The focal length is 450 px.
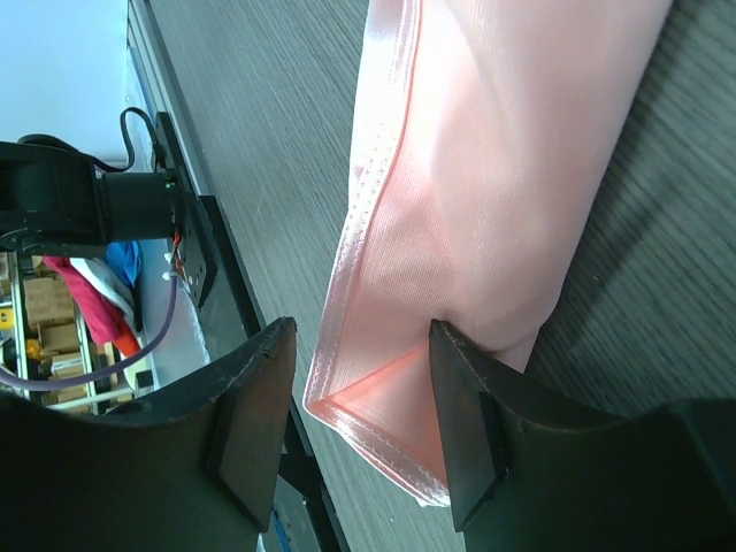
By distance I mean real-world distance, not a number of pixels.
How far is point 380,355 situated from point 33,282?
12.327 feet

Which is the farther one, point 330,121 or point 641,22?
point 330,121

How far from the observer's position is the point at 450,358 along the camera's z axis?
11.6 centimetres

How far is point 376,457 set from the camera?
0.15 meters

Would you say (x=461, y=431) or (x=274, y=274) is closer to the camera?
(x=461, y=431)

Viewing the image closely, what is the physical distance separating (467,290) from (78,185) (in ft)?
1.17

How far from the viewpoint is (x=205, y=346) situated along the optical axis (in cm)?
43.2

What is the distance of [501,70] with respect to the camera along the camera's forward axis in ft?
0.33

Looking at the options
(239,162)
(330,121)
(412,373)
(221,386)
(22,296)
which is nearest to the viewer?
(221,386)

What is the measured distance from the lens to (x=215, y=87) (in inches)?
12.78

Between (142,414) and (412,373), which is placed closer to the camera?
(142,414)

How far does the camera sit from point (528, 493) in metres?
0.06

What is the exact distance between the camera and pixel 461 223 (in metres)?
0.12

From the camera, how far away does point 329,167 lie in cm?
20.6

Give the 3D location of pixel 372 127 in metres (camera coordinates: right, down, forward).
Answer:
(0.001, -0.045, 0.137)

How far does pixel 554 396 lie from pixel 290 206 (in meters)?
0.19

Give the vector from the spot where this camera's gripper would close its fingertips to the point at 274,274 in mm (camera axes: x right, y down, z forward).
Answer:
(-56, -19, 128)

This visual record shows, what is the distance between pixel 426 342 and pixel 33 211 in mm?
331

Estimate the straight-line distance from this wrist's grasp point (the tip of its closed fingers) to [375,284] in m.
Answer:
0.02

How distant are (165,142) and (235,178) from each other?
0.566 ft

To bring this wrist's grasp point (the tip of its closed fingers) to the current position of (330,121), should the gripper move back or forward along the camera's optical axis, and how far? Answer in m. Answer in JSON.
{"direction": "forward", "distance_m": 0.051}

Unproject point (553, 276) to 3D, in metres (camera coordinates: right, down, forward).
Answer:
(0.046, 0.000, 0.113)

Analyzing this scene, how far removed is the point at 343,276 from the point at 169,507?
3.41 inches

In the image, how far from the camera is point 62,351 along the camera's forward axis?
10.110ft

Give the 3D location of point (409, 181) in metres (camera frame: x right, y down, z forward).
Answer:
(0.011, -0.027, 0.127)

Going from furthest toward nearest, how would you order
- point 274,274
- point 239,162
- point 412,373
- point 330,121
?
point 239,162 > point 274,274 > point 330,121 > point 412,373

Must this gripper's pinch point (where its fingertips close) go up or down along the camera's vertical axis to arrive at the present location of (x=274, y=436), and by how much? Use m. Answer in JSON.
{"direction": "down", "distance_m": 0.025}
